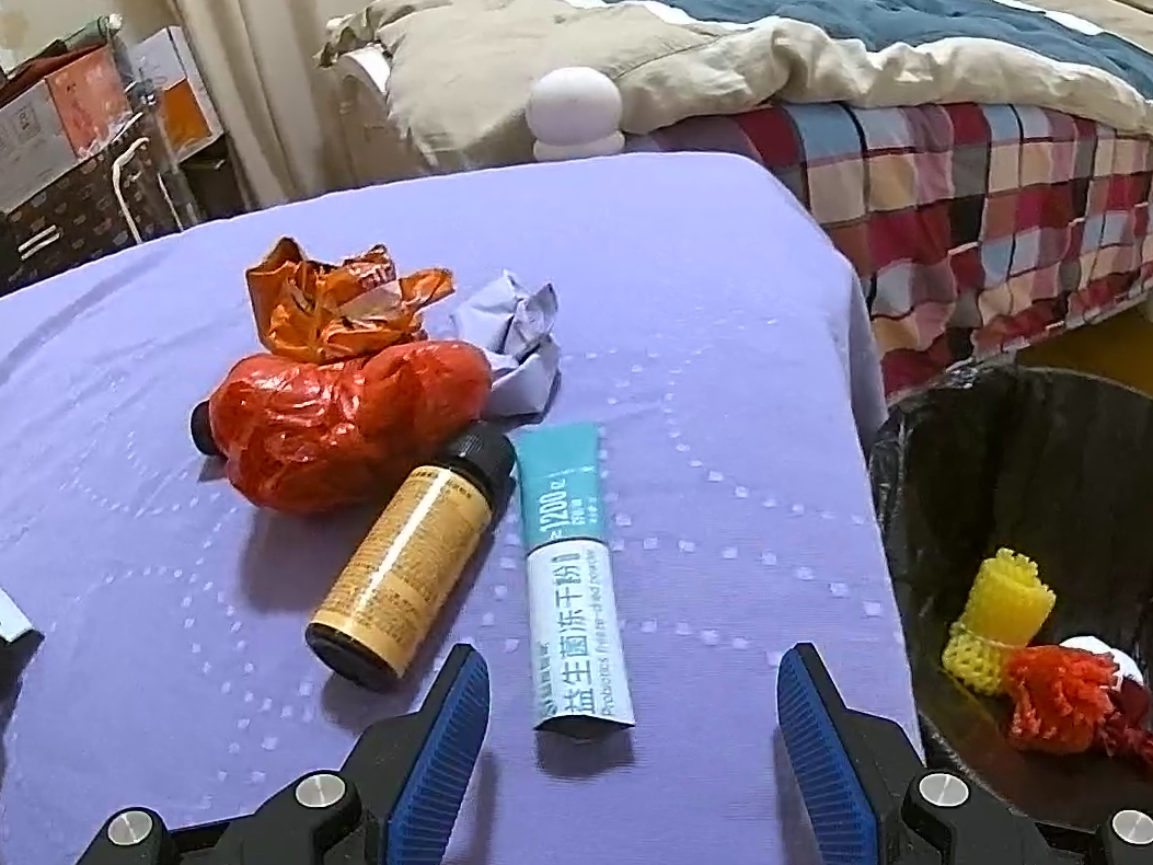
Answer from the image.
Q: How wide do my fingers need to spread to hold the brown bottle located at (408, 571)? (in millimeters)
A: It's about 24 mm across.
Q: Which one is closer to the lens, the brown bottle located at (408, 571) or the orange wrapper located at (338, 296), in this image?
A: The brown bottle, it seems.
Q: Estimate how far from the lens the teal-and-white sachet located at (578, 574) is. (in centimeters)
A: The depth is 14.5 cm.
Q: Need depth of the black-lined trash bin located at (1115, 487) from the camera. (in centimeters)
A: Close to 31.8 cm.
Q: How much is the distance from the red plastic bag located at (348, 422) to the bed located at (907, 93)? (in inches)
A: My estimate is 22.8 in.
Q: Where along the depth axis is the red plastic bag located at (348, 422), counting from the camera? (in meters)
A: I'd estimate 0.155 m.
